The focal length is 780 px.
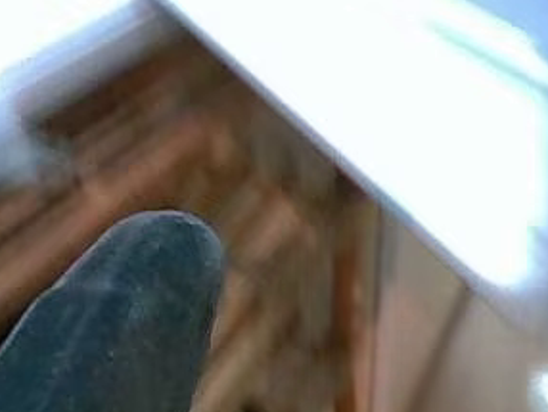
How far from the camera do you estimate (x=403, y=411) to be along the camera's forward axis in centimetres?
87.8

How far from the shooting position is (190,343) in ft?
0.308

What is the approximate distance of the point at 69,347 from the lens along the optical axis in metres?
0.069

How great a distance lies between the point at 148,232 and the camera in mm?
90

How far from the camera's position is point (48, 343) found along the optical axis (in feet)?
0.229

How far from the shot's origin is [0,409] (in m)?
0.065
